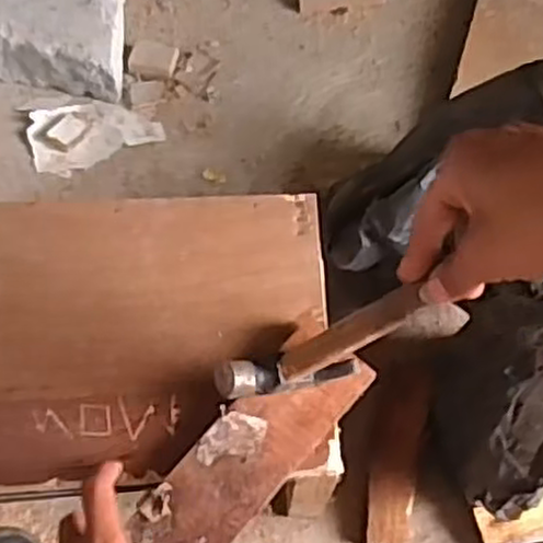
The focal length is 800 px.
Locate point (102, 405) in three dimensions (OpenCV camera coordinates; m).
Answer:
(-0.120, 0.095, 0.578)

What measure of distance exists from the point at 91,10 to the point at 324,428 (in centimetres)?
60.5

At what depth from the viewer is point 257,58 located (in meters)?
0.972

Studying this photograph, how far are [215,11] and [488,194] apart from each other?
0.751 metres

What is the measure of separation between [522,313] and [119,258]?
318mm

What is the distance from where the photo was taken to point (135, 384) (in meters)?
0.584

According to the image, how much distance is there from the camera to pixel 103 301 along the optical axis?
0.612 m

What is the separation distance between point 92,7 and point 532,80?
0.505 meters

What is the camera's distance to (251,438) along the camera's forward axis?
21.40 inches

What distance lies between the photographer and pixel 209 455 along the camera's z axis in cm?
53.8

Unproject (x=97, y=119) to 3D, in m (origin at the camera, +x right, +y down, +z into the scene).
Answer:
(-0.200, -0.177, 0.931)

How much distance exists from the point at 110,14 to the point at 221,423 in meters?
0.575

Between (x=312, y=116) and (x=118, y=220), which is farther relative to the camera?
(x=312, y=116)

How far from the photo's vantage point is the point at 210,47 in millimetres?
982

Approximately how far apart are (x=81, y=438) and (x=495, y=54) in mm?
677

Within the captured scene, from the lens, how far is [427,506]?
2.480 ft

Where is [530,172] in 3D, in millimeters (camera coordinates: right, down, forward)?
(108, -41, 326)

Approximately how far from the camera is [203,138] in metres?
0.934

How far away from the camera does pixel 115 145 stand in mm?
922
